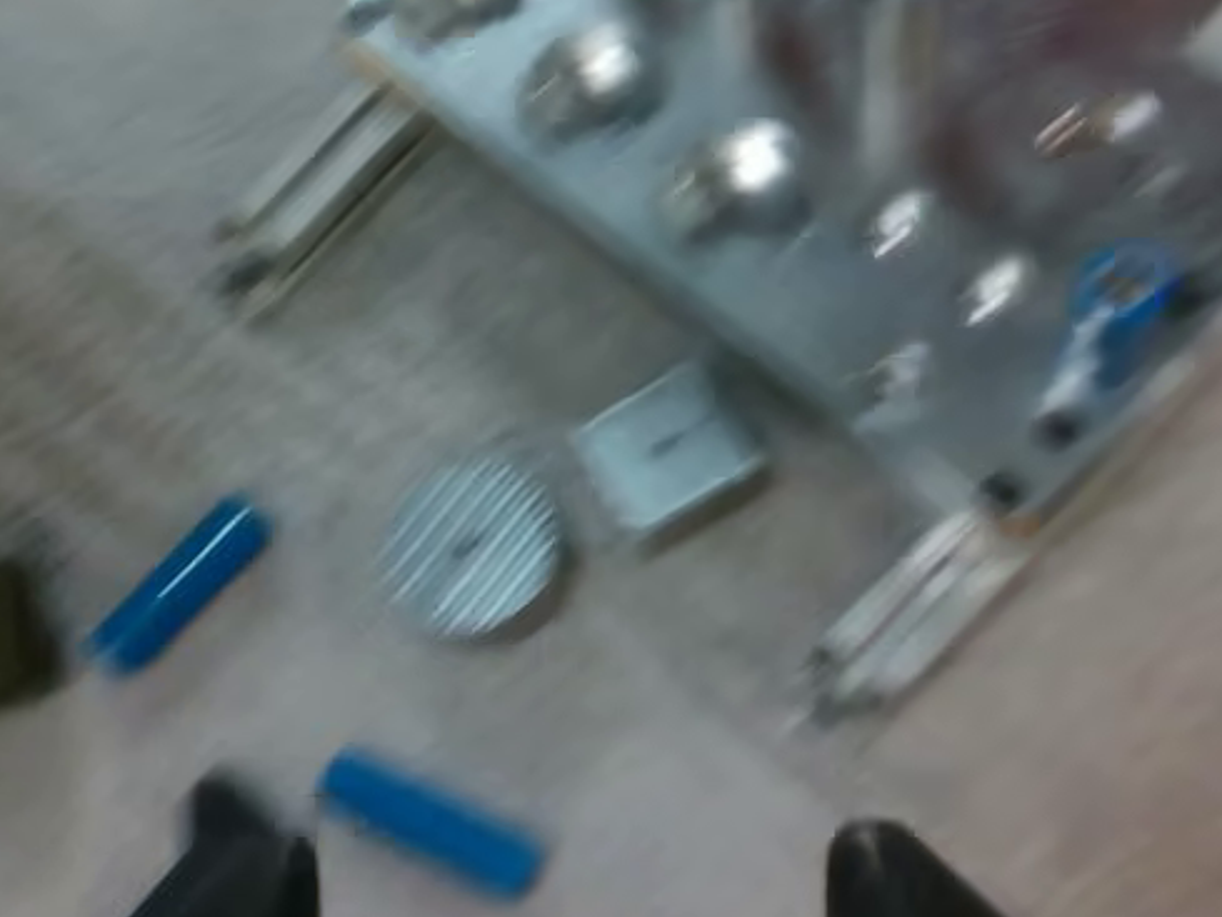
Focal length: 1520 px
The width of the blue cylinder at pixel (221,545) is 2 cm.
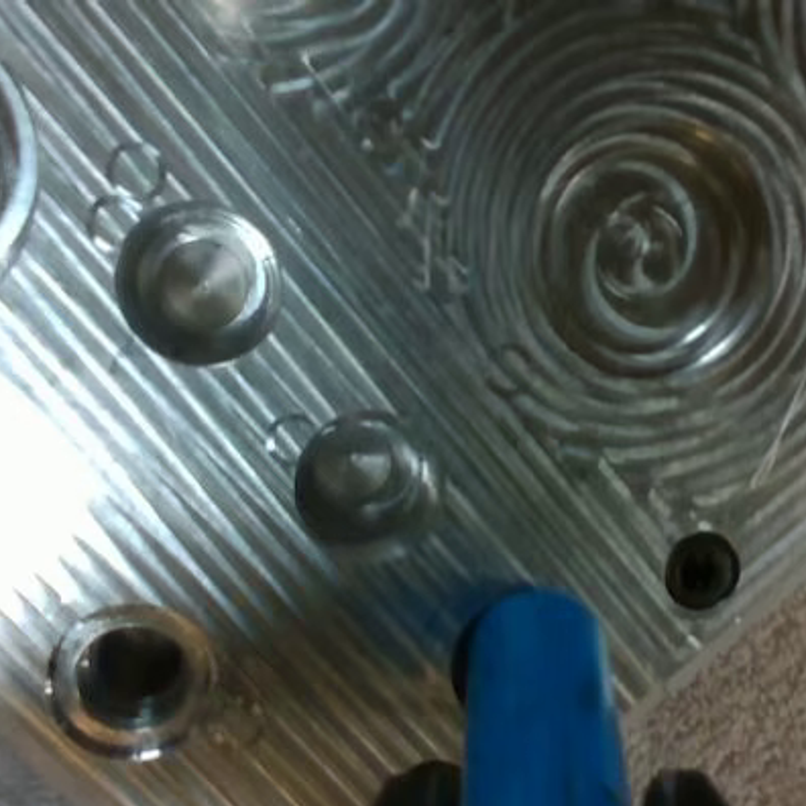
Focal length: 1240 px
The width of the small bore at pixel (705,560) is 1 cm.
